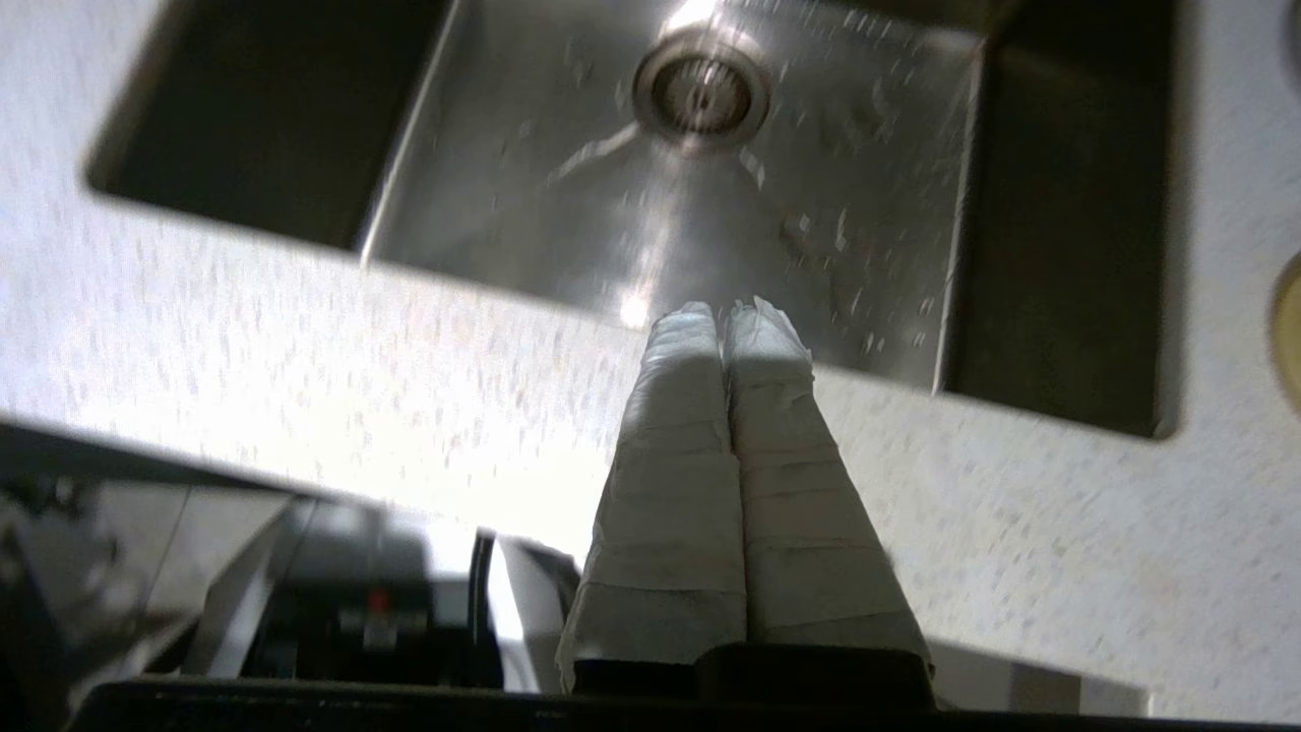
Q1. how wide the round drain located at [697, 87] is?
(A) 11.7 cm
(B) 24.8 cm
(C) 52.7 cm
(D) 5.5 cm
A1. A

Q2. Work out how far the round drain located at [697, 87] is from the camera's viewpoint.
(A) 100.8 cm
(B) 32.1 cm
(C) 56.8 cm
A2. C

